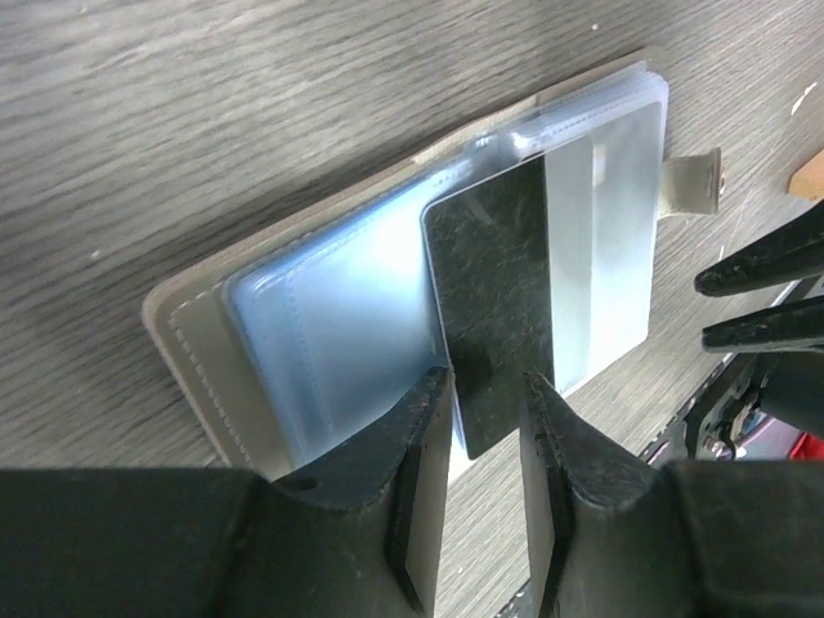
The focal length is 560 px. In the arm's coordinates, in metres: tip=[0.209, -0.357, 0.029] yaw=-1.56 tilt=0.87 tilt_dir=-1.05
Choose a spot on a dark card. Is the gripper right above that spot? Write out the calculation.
Dark card: at (486, 231)
Where the gripper would land: (477, 376)
Error right in the image ≈ 0.002 m
Error up in the image ≈ 0.041 m
Image right, in the arm's axes = (cos(yaw), sin(yaw)) = (cos(-1.56), sin(-1.56)) = (0.011, -1.000)
Image up, in the arm's axes = (-sin(yaw), cos(yaw)) = (1.000, 0.011)
Move = error right × image right + error up × image up = 0.002 × (0.011, -1.000) + 0.041 × (1.000, 0.011) = (0.041, -0.002) m
Target = tip + move = (0.209, -0.357) + (0.041, -0.002) = (0.250, -0.359) m
Length of the move = √(0.041² + (-0.002)²) = 0.041 m
Lined up (within 0.02 m)? 0.041 ≥ 0.02, so no
